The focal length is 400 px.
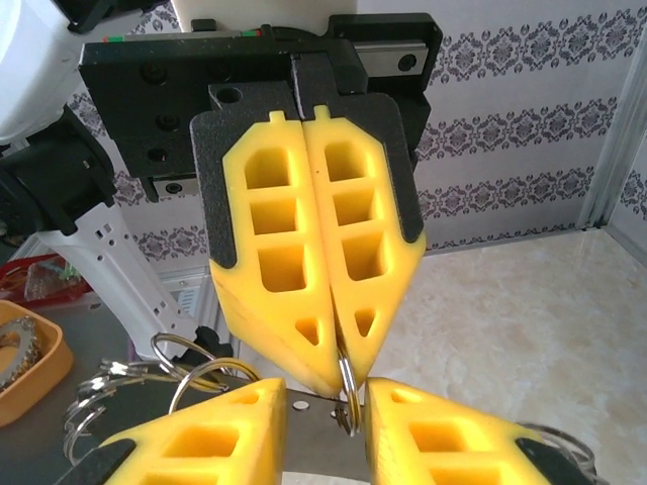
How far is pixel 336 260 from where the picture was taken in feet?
0.301

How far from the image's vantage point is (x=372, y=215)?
3.98 inches

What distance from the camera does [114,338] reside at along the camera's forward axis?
69.5 cm

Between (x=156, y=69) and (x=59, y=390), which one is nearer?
(x=156, y=69)

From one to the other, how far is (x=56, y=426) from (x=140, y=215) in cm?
36.4

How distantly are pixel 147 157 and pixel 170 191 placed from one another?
26 mm

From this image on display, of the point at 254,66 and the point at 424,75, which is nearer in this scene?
the point at 254,66

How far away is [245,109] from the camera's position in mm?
99

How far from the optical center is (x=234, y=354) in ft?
2.104

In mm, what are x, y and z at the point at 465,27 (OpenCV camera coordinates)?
(213, -329, 591)

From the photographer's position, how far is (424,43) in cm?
12.6

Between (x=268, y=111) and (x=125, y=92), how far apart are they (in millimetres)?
39

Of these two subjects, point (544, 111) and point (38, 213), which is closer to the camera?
point (38, 213)

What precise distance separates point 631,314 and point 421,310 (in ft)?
1.041

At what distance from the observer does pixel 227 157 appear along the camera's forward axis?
0.306 feet

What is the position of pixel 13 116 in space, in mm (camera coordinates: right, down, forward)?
(-216, -91, 274)

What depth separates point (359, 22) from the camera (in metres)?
0.120
